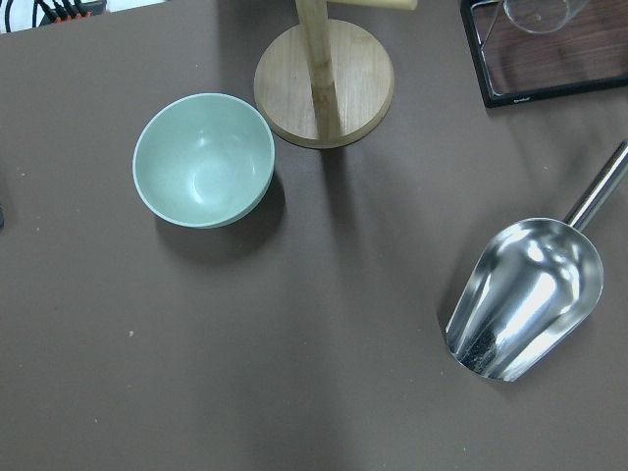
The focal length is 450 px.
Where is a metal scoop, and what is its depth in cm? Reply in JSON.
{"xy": [526, 299], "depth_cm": 39.6}
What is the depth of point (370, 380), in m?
0.41
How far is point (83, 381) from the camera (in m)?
0.43
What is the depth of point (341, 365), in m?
0.42
